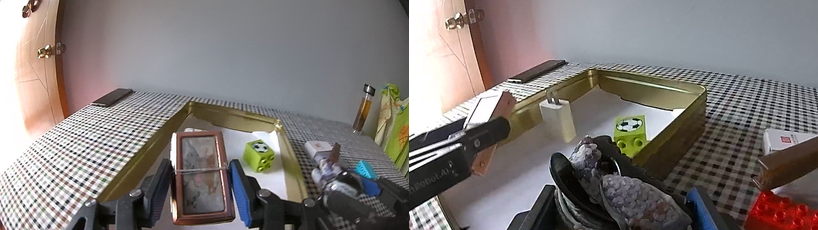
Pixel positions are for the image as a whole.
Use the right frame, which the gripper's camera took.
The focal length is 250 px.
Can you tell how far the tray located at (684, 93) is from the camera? 30.0 cm
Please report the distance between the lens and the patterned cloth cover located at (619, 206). 9.4 cm
